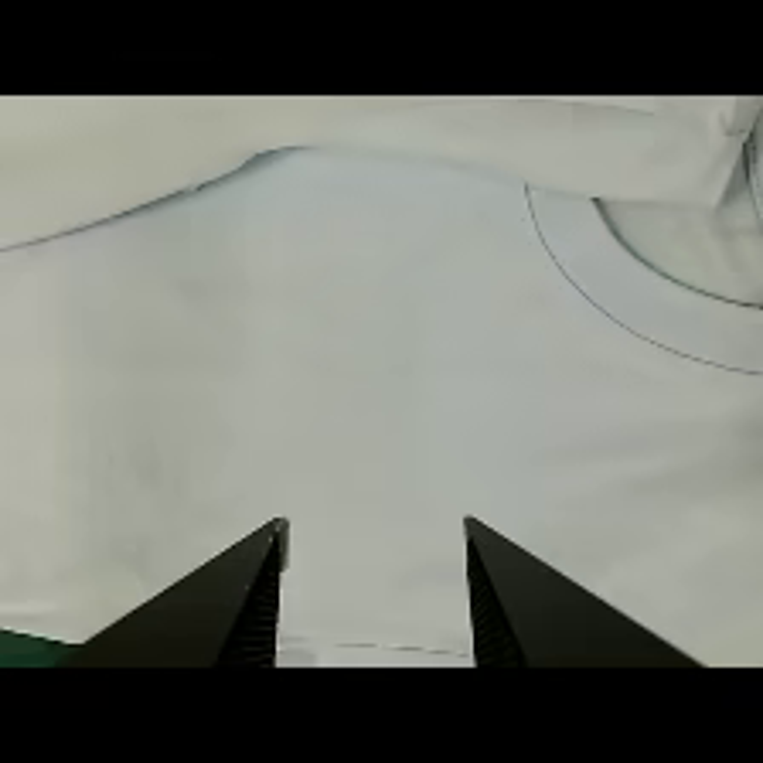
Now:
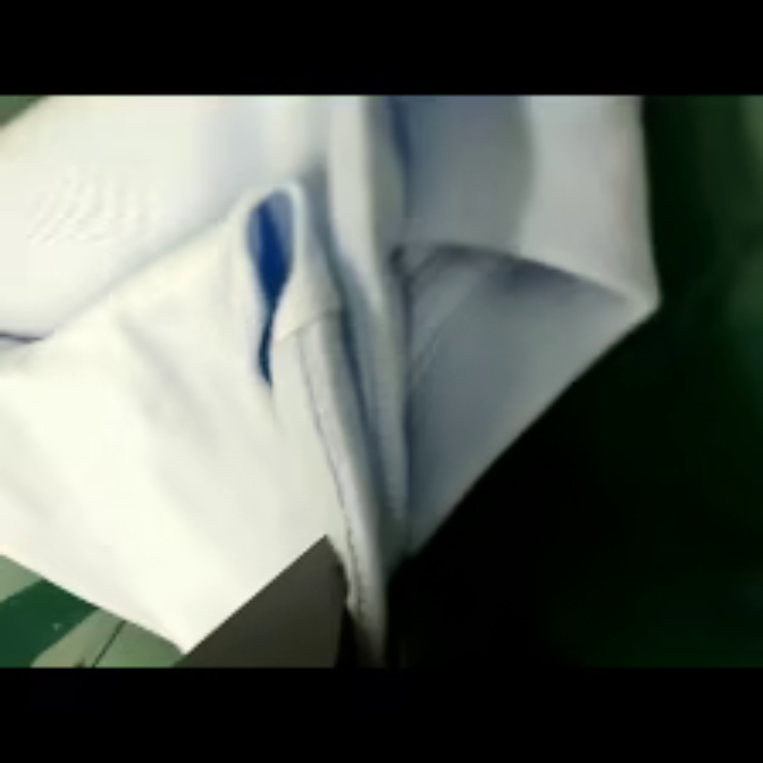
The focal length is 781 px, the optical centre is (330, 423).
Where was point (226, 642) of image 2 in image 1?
on the gripper
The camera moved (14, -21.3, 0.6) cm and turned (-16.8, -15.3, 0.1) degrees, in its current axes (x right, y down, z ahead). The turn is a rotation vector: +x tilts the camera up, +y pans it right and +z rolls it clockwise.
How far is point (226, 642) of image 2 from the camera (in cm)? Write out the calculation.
In image 1: it moves with the camera, so can't triangulate
Estimated depth ≈ 11.0 cm
